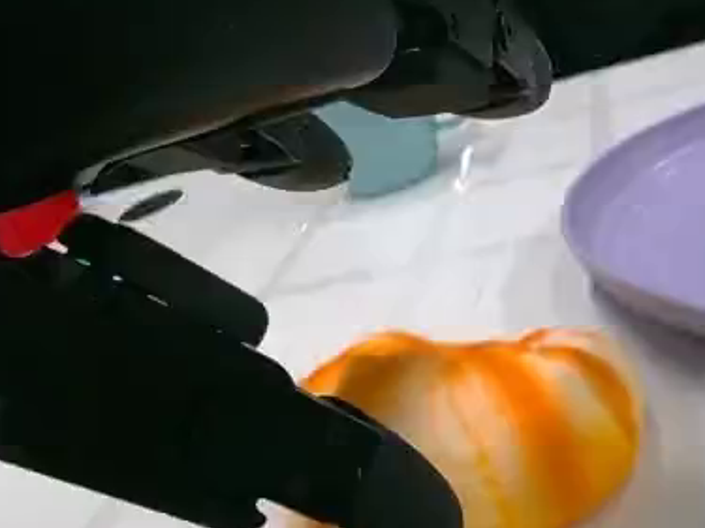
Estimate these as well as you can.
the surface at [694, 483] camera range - 18.5cm
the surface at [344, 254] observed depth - 40.5cm
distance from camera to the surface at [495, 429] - 17.2cm
